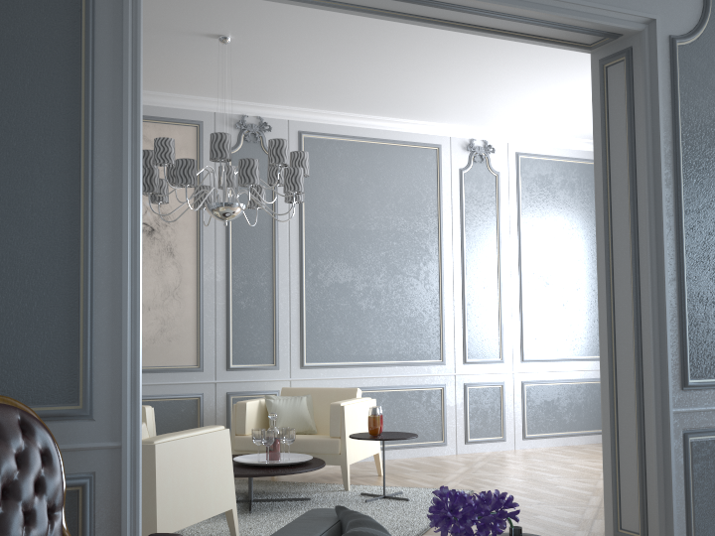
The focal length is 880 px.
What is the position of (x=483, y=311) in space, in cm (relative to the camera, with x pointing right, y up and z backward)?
(107, -37, -748)

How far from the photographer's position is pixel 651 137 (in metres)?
3.56

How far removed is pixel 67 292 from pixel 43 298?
67mm

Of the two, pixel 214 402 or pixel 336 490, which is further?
pixel 214 402

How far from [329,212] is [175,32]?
7.23 ft

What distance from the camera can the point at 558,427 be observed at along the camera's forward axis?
773cm

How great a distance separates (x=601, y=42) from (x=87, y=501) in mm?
2687

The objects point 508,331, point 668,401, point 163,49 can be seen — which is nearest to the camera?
point 668,401

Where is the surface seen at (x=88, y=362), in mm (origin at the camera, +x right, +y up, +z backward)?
(-768, -271, -2504)

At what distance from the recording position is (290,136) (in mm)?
6827

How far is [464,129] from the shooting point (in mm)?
7500

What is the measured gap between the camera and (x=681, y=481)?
11.4ft

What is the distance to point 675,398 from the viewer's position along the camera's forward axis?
3494 mm

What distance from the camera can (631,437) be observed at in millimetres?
3578

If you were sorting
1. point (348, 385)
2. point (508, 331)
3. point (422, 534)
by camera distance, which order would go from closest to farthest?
point (422, 534)
point (348, 385)
point (508, 331)

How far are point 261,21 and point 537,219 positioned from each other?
3.69 metres

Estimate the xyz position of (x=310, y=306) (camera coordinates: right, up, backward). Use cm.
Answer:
(-36, -30, -678)

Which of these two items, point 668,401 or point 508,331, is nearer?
point 668,401

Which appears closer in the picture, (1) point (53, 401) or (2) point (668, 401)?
(1) point (53, 401)

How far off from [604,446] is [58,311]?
2.34m

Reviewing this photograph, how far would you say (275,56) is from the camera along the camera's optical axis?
5.56m

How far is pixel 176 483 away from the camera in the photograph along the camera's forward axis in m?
3.69

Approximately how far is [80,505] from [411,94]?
15.1 ft
